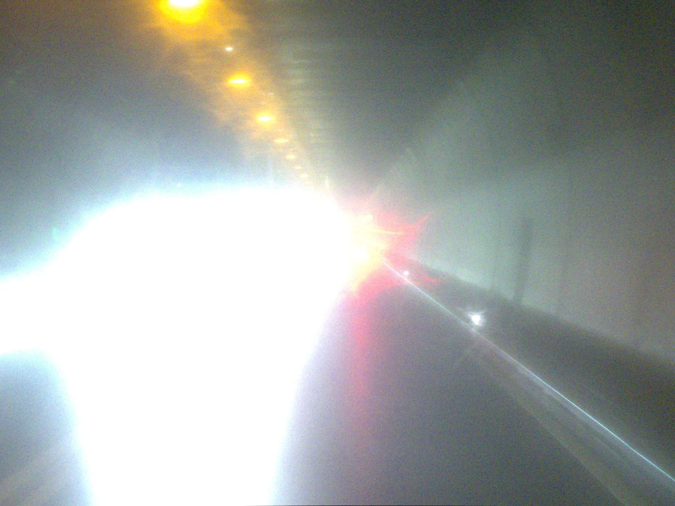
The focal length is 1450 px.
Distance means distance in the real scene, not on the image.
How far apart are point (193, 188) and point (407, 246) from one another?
44.4 meters

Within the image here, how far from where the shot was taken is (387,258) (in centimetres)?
2871

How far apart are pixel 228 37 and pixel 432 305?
663 centimetres

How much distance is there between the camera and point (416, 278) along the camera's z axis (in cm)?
2864

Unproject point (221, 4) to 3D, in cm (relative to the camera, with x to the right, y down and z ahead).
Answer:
(-173, -367, 2152)

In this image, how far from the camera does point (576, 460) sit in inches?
385

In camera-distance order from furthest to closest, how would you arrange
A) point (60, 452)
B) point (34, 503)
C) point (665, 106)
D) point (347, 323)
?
point (347, 323), point (665, 106), point (60, 452), point (34, 503)

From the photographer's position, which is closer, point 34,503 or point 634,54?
point 34,503

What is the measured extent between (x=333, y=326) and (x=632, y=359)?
13.7 meters

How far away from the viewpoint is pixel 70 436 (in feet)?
34.5

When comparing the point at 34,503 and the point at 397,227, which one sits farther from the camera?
the point at 397,227

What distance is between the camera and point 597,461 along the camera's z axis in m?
9.69

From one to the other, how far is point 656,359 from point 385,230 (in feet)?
45.4

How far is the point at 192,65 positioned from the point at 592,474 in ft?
73.0

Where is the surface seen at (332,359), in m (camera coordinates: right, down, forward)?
(-0.09, 2.09, 28.64)

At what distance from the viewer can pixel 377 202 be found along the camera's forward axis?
28409mm

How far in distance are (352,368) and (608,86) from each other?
11577 millimetres

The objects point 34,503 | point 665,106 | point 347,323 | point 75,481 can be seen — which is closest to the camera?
point 34,503

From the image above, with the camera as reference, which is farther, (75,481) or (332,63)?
(332,63)

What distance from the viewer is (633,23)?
632 inches

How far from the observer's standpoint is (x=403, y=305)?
94.1ft

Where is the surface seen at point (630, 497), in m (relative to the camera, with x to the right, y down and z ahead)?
(1.71, 1.42, 8.43)

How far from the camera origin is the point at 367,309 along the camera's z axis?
94.0 ft
